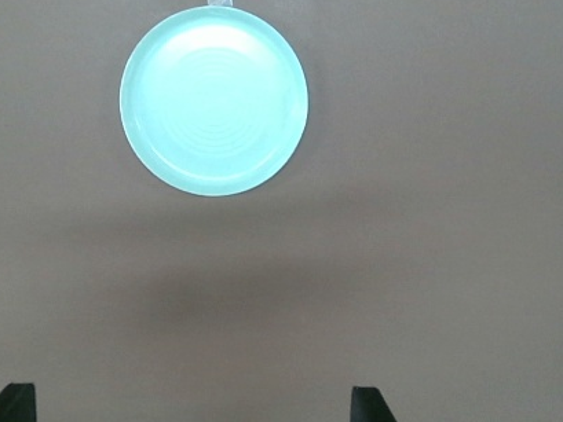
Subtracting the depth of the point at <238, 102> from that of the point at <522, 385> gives 4.6 in.
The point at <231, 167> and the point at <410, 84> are 7.8 in apart.
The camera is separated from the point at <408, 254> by 23.3 in.
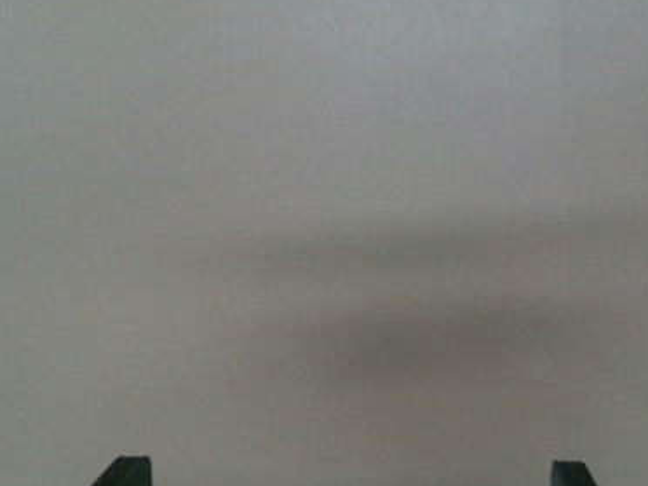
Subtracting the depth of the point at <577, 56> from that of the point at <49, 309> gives 5.7 in.
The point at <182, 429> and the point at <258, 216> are 8.8 in apart.
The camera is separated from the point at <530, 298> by 22.1 in.
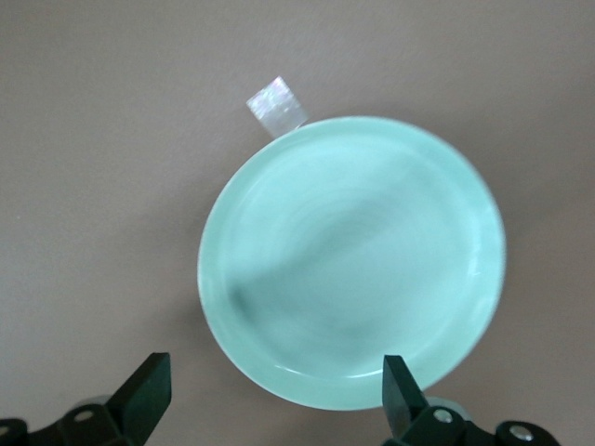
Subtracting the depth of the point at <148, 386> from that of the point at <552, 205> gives 4.1 in.
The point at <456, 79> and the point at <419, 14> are 1.7 in apart.
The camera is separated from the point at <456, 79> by 8.3 in.
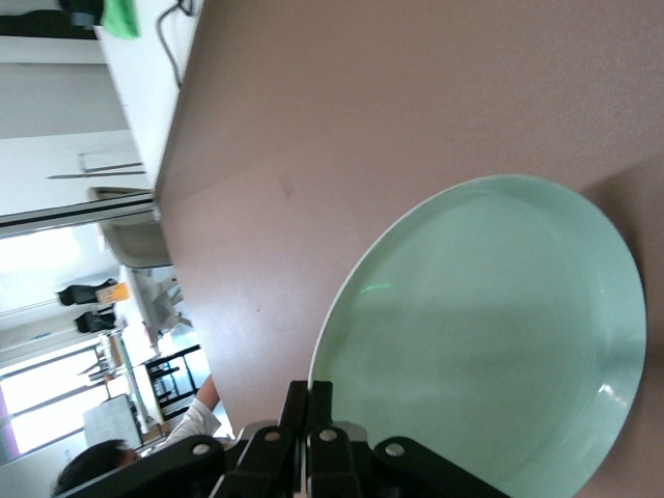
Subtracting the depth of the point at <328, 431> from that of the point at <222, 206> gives 20.4 in.
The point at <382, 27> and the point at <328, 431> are 10.6 in apart.
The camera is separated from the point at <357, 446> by 4.7 in.
